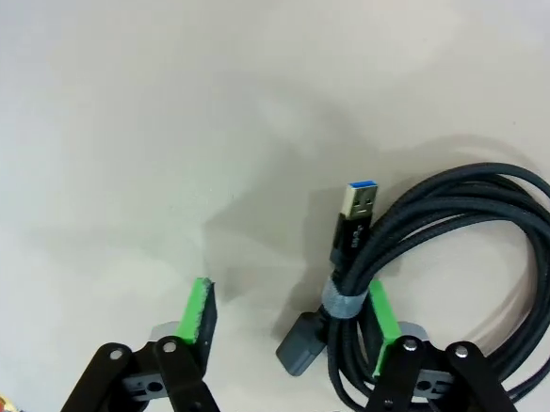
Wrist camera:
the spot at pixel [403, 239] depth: 5.0 in.
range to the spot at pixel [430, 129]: 4.9 in.
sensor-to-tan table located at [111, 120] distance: 5.4 in.
